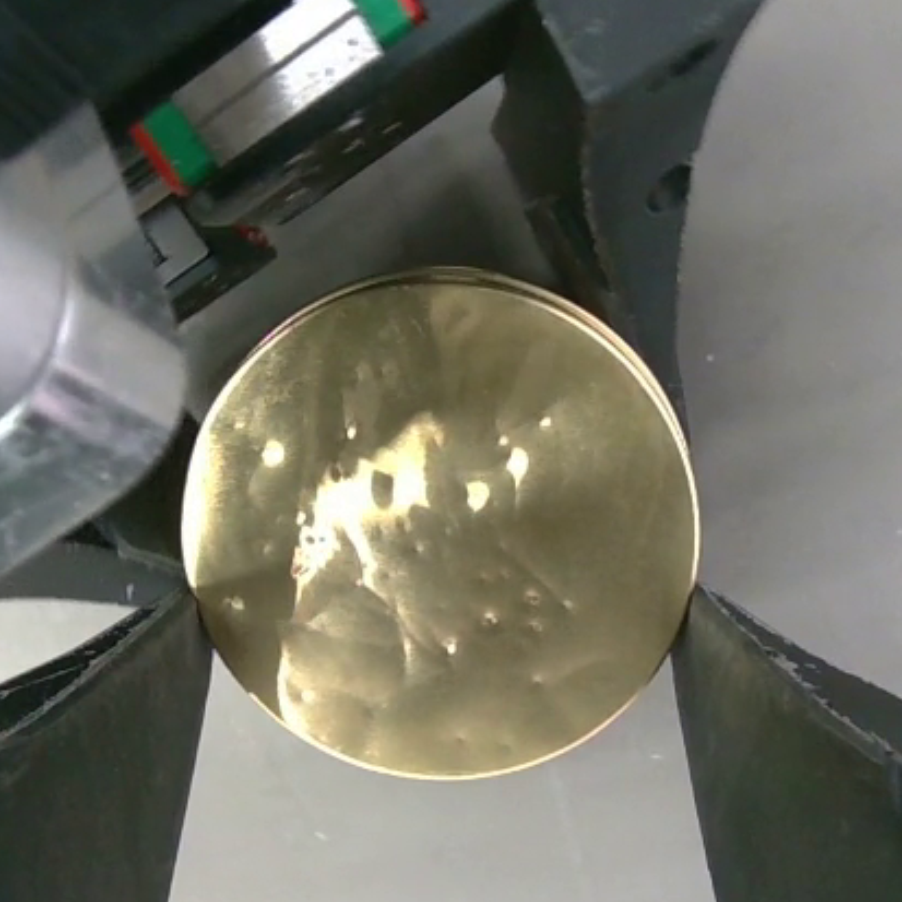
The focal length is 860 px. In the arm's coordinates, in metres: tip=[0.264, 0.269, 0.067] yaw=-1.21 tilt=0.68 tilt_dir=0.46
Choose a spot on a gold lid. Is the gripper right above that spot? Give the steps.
Gold lid: at (440, 520)
Spot straight below the gripper: (445, 605)
Offset right in the picture ~ 0.001 m
Offset up in the picture ~ 0.019 m
Picture right, in the arm's axes = (cos(yaw), sin(yaw)) = (cos(-1.21), sin(-1.21)) = (0.353, -0.936)
Picture up, in the arm's axes = (-sin(yaw), cos(yaw)) = (0.936, 0.353)
Move = offset right * picture right + offset up * picture up = 0.001 * (0.353, -0.936) + 0.019 * (0.936, 0.353) = (0.018, 0.006) m
New position = tip + move = (0.264, 0.269) + (0.018, 0.006) = (0.282, 0.275) m
Length of the move = sqrt(0.018**2 + 0.006**2) = 0.019 m
Lined up (within 0.02 m)? 0.019 < 0.02, so yes
